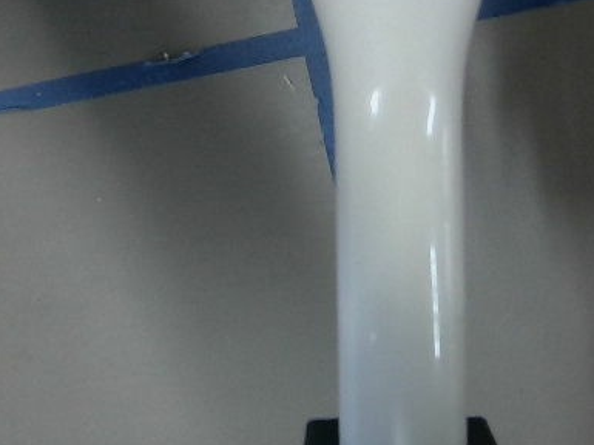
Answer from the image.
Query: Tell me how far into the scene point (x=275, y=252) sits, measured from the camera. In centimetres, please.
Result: 28.1 centimetres.
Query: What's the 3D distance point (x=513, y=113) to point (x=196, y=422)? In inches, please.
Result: 7.7 inches.
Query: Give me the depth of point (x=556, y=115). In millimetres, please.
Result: 232 millimetres.
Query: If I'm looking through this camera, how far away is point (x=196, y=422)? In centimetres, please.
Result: 32.7 centimetres.
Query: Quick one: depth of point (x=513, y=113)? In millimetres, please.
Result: 235 millimetres.
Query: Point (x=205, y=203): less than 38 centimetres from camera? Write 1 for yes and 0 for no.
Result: 1
